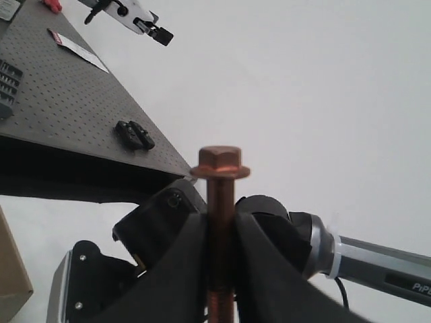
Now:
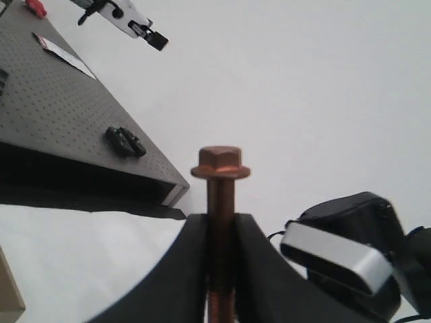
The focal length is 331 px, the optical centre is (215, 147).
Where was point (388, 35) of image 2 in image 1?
[395, 26]
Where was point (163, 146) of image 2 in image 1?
[173, 138]
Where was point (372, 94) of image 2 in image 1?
[378, 87]
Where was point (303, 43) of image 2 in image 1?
[309, 35]
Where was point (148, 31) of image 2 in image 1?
[153, 27]
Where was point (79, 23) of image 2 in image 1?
[86, 22]
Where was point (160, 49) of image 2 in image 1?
[166, 44]
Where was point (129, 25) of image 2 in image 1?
[134, 22]
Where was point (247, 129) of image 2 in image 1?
[253, 122]
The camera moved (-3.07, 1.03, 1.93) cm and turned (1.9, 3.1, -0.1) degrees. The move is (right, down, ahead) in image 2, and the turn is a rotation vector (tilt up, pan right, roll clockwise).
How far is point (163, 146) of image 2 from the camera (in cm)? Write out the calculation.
Same point in image 1: (173, 138)
Lens distortion: small
Without the rotation = (173, 138) rotated by (-1.9, -3.1, 0.1) degrees = (155, 149)
Disparity in x = 155 - 163 = -8 px, too small to triangulate
Depth ~ 100.8 cm
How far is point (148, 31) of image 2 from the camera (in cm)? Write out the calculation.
Same point in image 1: (153, 27)
Lens distortion: small
Without the rotation = (153, 27) rotated by (-1.9, -3.1, 0.1) degrees = (135, 38)
Disparity in x = 135 - 148 = -13 px
Pixels from centre = 135 - 215 = -80 px
Depth = (focal length * move right - pixels from centre * move ahead) / disparity = (331 * (-3.07) - (-80) * 1.93) / (-13) = (-1016.17 - (-154.4)) / (-13) = -861.77 / (-13) = 66.3 cm
